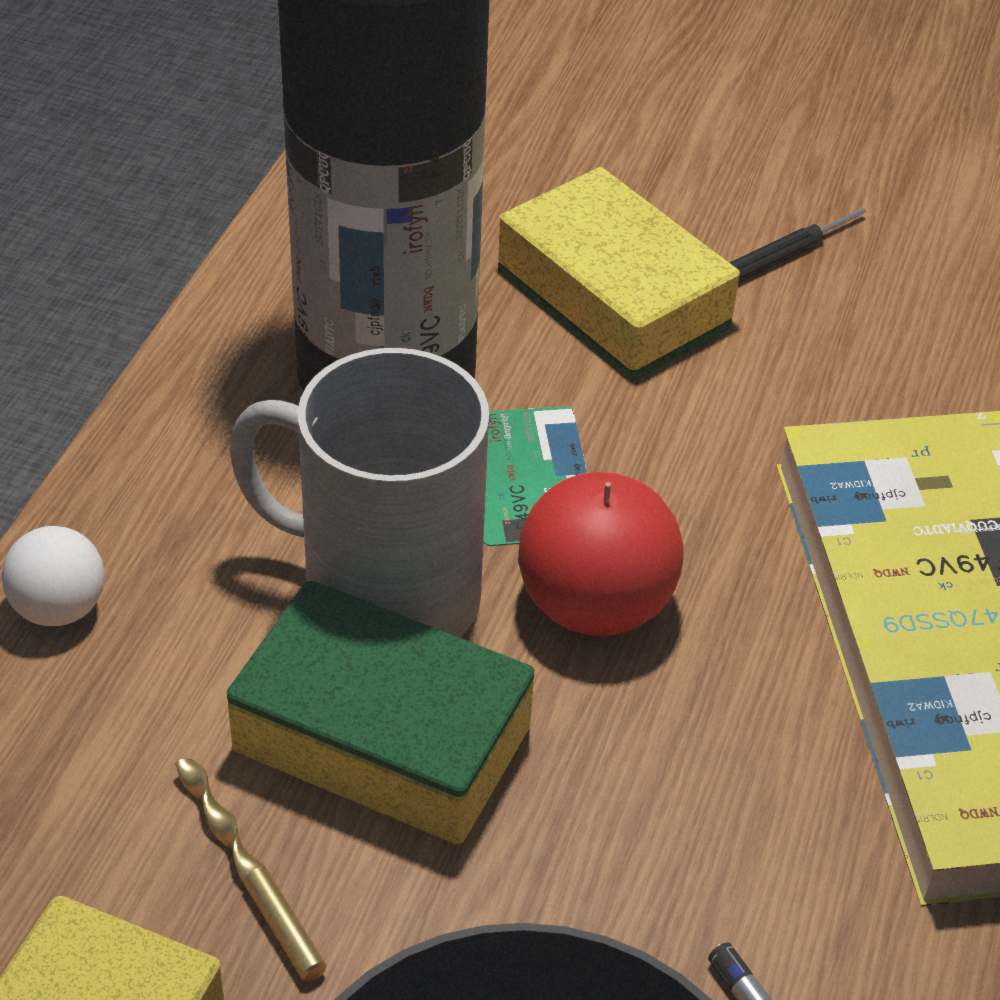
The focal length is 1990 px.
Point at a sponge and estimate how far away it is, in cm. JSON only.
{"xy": [617, 272], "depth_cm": 97.5}
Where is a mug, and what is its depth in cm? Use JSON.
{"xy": [378, 518], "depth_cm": 78.7}
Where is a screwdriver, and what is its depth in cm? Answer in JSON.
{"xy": [786, 247], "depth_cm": 103.8}
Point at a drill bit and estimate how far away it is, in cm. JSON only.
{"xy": [255, 876], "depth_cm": 76.3}
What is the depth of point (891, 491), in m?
0.90
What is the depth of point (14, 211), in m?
2.16
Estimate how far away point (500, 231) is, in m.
1.01
